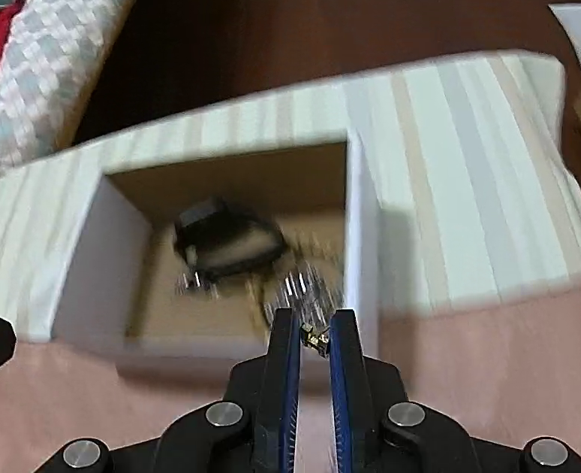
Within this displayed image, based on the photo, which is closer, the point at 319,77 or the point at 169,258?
the point at 169,258

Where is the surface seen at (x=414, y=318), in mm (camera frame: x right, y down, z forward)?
(71, 47, 256)

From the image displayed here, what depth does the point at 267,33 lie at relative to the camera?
122.8 cm

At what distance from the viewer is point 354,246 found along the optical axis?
209 mm

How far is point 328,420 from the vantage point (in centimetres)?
24.3

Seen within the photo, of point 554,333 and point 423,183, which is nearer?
point 554,333

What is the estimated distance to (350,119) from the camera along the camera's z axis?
0.348 m

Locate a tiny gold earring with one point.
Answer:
[311, 335]

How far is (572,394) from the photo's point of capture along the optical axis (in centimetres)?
20.3

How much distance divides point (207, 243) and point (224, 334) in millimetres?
65

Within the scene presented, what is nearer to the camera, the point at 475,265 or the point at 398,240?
the point at 475,265

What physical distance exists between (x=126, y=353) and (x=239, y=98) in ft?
3.174

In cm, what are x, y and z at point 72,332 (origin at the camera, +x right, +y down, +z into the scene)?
(-13.5, 6.1, 26.0)

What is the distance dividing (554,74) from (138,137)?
392 mm

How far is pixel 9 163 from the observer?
0.500 meters

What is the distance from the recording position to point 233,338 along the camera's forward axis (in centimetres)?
28.5

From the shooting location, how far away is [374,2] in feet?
3.815

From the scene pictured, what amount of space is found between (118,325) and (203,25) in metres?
1.303
